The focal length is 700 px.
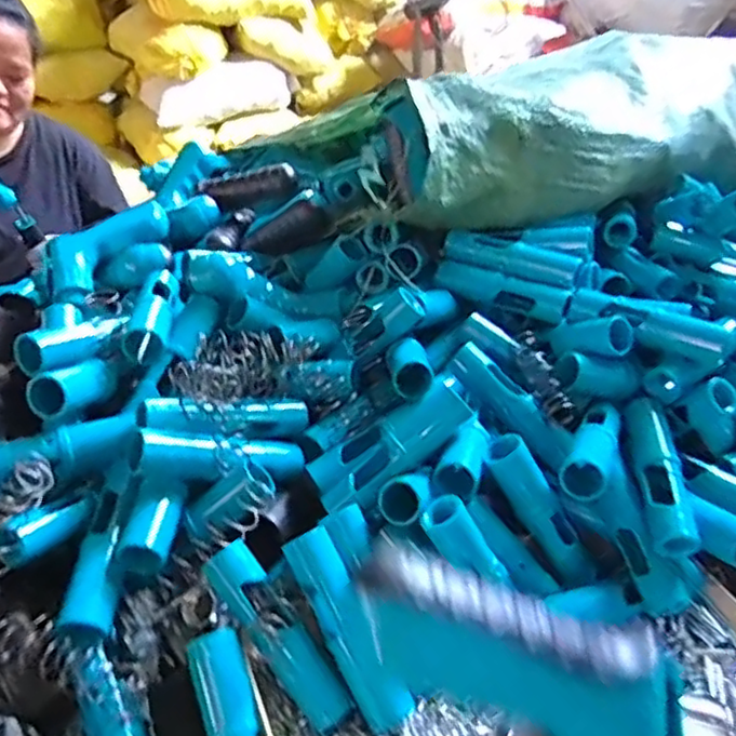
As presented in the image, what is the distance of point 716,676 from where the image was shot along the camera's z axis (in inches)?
17.45

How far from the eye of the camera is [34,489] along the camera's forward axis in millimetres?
456

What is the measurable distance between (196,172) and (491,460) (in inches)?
21.30

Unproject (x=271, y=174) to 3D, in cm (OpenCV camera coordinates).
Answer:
(-9.6, -19.4, 71.0)

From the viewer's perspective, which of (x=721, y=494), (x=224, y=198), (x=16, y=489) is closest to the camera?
(x=16, y=489)

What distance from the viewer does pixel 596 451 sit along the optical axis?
0.496 meters

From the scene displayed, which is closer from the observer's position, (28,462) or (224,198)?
(28,462)

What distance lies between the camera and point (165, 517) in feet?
1.500

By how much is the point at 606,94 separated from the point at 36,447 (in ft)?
1.970

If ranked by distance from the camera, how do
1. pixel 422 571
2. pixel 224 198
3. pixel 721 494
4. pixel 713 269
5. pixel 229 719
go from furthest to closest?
1. pixel 224 198
2. pixel 713 269
3. pixel 721 494
4. pixel 229 719
5. pixel 422 571

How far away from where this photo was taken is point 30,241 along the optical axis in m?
1.266

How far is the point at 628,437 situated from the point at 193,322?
347 millimetres

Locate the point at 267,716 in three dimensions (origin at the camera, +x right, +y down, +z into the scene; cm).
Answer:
(-5.8, 20.1, 40.2)

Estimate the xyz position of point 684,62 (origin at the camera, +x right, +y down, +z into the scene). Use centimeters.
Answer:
(37.2, -35.9, 81.2)

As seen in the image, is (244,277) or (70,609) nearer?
(70,609)

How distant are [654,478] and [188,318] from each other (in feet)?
1.232

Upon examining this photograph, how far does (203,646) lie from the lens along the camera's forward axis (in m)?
0.404

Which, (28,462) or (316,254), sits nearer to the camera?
(28,462)

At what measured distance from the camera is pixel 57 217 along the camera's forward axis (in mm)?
1437

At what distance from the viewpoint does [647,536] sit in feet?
1.531

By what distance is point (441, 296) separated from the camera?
1.970 ft

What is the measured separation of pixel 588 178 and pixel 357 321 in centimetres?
25.4

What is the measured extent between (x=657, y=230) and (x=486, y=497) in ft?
1.127
